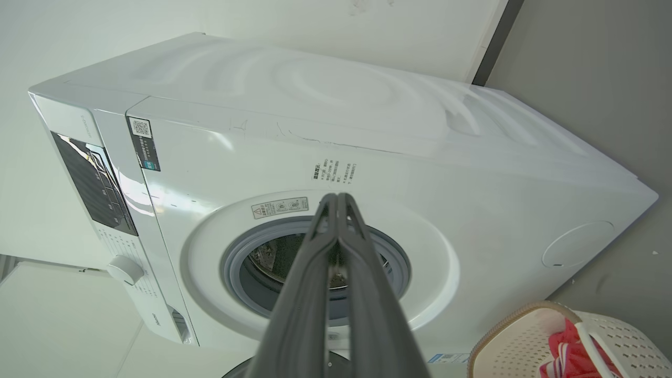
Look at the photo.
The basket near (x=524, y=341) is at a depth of 48.0 centimetres.
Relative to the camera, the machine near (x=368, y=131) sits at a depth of 33.5 centimetres.
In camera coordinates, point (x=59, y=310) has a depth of 110.2 centimetres.
